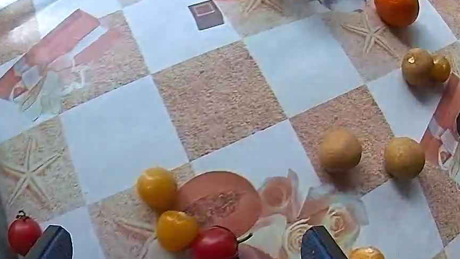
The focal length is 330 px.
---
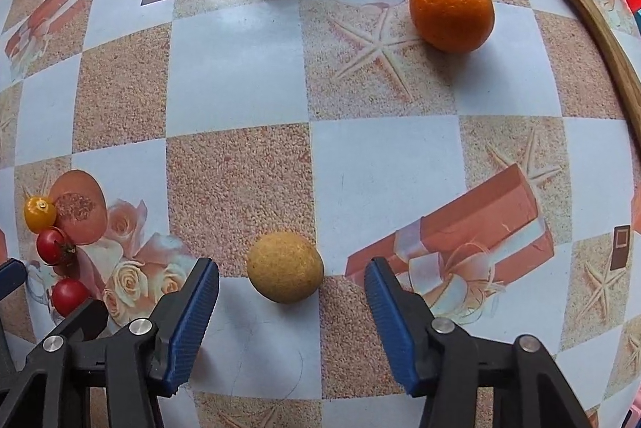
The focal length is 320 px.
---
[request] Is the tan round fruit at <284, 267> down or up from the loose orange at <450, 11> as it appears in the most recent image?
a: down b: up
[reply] a
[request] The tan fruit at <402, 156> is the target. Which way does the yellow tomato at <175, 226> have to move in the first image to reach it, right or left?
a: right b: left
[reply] a
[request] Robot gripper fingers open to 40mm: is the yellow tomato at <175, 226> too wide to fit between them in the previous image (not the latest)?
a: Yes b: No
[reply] b
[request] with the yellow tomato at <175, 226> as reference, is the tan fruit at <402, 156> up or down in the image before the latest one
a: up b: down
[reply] a
